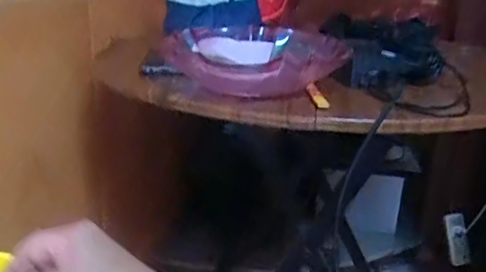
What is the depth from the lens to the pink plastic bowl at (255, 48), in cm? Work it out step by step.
Edges: (161, 46), (349, 58)
Actual size across the line of sight ≈ 28.7 cm
Size in pixels = √((349 − 161)² + (58 − 46)²) = 188 px
Focal length ≈ 510 px
Distance from the camera = focal length × actual size / size in pixels = 510 × 28.7 / 188 = 77.9 cm
